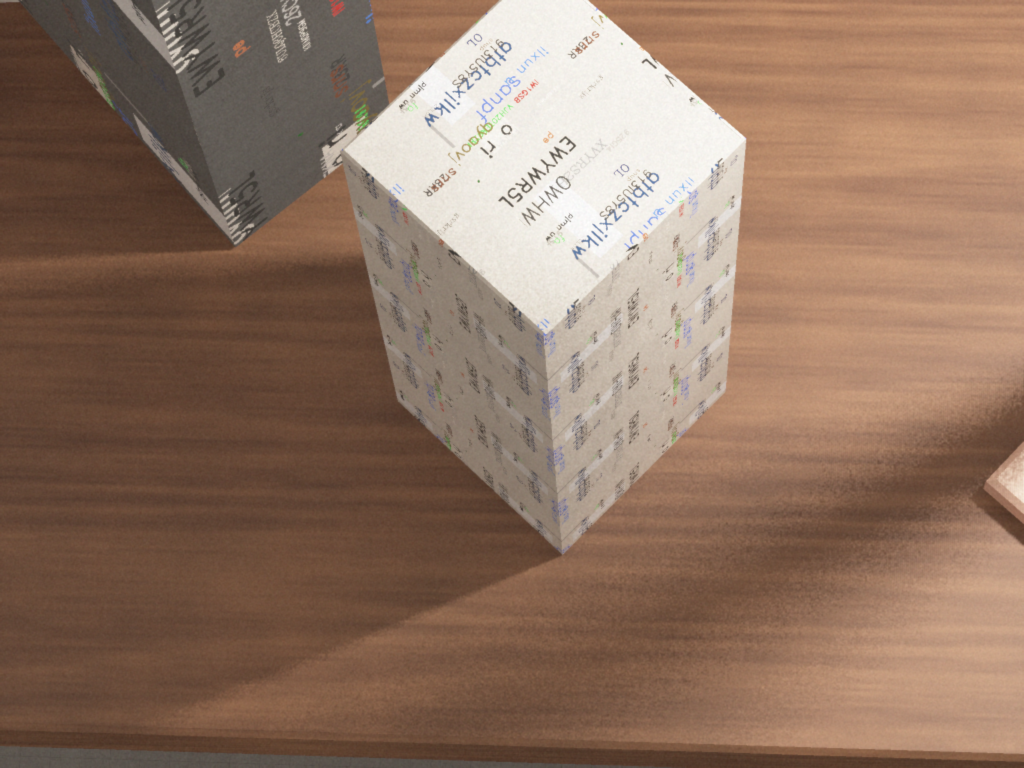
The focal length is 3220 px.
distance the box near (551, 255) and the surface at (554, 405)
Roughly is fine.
6 cm.

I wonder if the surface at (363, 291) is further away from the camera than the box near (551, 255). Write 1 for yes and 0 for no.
1

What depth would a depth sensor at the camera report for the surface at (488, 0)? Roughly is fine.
104 cm.

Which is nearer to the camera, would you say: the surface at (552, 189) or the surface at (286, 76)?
The surface at (552, 189).

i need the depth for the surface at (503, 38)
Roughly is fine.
81 cm.

